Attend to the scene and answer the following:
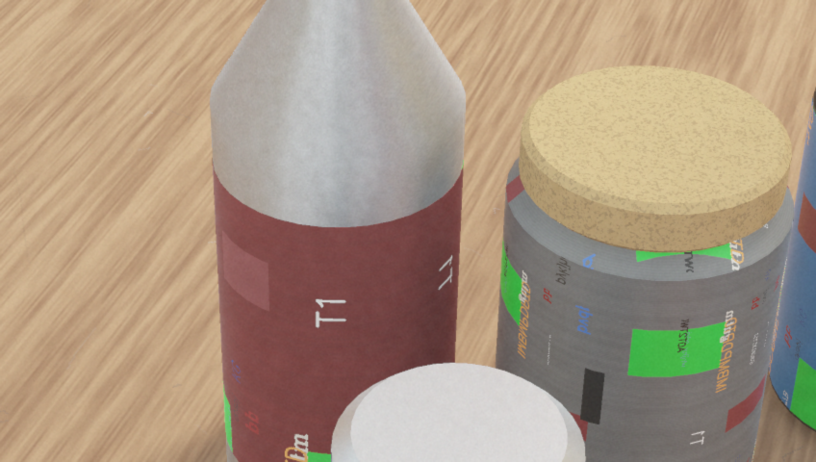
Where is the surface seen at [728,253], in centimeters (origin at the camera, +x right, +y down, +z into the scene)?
(8.1, 0.6, 47.7)

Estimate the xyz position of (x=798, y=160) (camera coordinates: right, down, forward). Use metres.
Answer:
(0.149, -0.027, 0.724)

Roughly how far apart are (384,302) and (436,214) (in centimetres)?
2.8

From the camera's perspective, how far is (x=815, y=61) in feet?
2.58

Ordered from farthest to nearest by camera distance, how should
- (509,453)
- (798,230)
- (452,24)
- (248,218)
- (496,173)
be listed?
(452,24) → (496,173) → (798,230) → (248,218) → (509,453)

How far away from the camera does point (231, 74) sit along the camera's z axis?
496mm

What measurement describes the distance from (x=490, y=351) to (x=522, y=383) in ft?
0.72

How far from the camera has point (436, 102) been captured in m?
0.49

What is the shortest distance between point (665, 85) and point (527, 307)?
2.80 inches

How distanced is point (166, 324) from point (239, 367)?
0.346 feet

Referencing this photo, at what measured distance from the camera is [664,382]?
492 mm

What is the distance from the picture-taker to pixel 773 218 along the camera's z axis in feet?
1.60

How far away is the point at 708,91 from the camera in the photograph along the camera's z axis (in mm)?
508

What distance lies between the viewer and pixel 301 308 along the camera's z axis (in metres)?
0.51

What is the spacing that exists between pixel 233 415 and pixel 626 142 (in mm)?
146

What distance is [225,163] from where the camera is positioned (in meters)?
0.50

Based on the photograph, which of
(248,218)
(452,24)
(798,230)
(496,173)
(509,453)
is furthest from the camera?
(452,24)

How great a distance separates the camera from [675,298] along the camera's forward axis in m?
0.48

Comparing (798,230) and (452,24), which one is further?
(452,24)

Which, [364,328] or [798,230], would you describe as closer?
[364,328]

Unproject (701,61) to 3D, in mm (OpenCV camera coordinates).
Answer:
(121, -70, 784)

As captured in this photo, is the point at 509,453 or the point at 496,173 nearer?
the point at 509,453

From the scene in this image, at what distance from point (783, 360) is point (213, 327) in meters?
0.19
